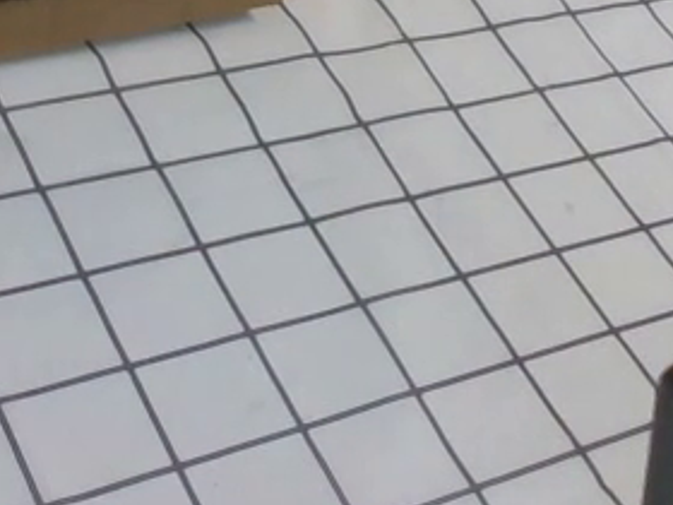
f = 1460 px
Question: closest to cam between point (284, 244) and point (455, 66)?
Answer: point (284, 244)

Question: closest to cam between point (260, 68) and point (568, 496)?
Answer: point (568, 496)

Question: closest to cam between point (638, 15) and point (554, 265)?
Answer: point (554, 265)

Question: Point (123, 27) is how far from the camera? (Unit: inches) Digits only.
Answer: 22.2

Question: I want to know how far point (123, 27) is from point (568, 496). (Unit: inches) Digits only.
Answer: 9.4

